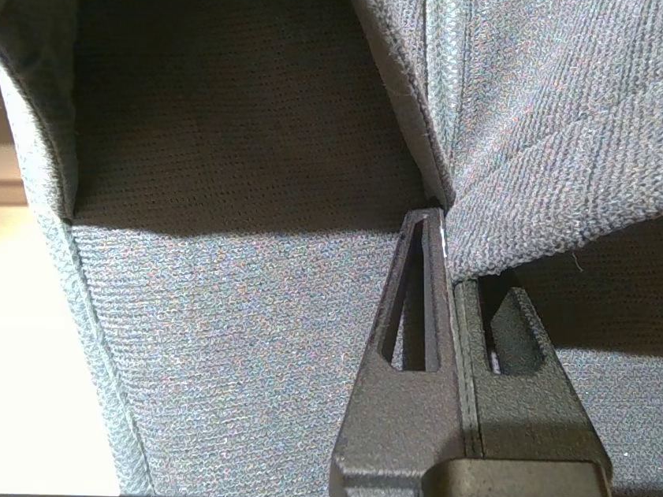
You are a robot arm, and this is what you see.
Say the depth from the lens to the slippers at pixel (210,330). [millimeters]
174 millimeters
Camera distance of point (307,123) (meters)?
0.167 meters
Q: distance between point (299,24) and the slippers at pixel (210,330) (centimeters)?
10.2 centimeters
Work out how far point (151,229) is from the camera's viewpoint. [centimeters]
17.3 centimeters
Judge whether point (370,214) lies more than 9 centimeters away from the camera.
yes
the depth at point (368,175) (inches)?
6.6 inches
